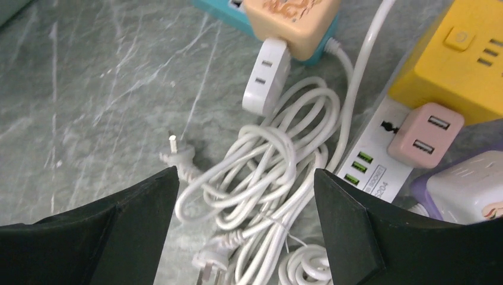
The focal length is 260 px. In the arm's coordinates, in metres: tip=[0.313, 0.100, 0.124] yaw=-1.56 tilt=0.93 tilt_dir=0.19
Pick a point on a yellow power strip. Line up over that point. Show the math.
Yellow power strip: at (451, 73)
Where the gripper would land: (272, 165)
Gap right in the picture ~ 0.118 m
Gap up in the picture ~ 0.059 m
Picture right, in the arm's axes = (cos(yaw), sin(yaw)) = (cos(-1.56), sin(-1.56)) = (0.011, -1.000)
Picture up, in the arm's axes = (-sin(yaw), cos(yaw)) = (1.000, 0.011)
Move = gap right * picture right + gap up * picture up = 0.118 * (0.011, -1.000) + 0.059 * (1.000, 0.011) = (0.060, -0.117) m
Target = tip + move = (0.313, 0.100) + (0.060, -0.117) = (0.373, -0.017) m
Distance to move = sqrt(0.060**2 + (-0.117)**2) = 0.131 m
Lined up to begin with (within 0.02 m)? 0.131 >= 0.02, so no
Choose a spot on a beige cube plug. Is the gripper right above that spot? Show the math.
Beige cube plug: at (294, 21)
Where the gripper would land: (272, 165)
Gap right in the picture ~ 0.026 m
Gap up in the picture ~ 0.099 m
Picture right, in the arm's axes = (cos(yaw), sin(yaw)) = (cos(-1.56), sin(-1.56)) = (0.011, -1.000)
Picture up, in the arm's axes = (-sin(yaw), cos(yaw)) = (1.000, 0.011)
Move = gap right * picture right + gap up * picture up = 0.026 * (0.011, -1.000) + 0.099 * (1.000, 0.011) = (0.099, -0.025) m
Target = tip + move = (0.313, 0.100) + (0.099, -0.025) = (0.412, 0.075) m
Distance to move = sqrt(0.099**2 + (-0.025)**2) = 0.102 m
Lined up (within 0.02 m)? 0.102 >= 0.02, so no
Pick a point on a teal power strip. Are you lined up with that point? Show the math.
Teal power strip: at (228, 15)
Where the gripper would land: (272, 165)
Gap right in the picture ~ -0.041 m
Gap up in the picture ~ 0.142 m
Picture right, in the arm's axes = (cos(yaw), sin(yaw)) = (cos(-1.56), sin(-1.56)) = (0.011, -1.000)
Picture up, in the arm's axes = (-sin(yaw), cos(yaw)) = (1.000, 0.011)
Move = gap right * picture right + gap up * picture up = -0.041 * (0.011, -1.000) + 0.142 * (1.000, 0.011) = (0.142, 0.043) m
Target = tip + move = (0.313, 0.100) + (0.142, 0.043) = (0.455, 0.143) m
Distance to move = sqrt(0.142**2 + 0.043**2) = 0.148 m
Lined up (within 0.02 m)? 0.148 >= 0.02, so no
